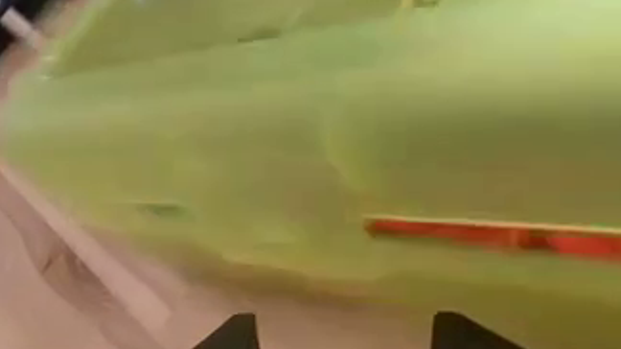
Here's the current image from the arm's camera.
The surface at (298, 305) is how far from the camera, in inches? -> Approx. 6.2 in
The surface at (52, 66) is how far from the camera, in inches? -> Approx. 7.4 in
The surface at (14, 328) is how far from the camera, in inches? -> Approx. 9.0 in
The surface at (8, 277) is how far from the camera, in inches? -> Approx. 10.0 in
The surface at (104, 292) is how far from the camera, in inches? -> Approx. 8.2 in
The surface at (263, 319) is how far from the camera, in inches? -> Approx. 6.4 in
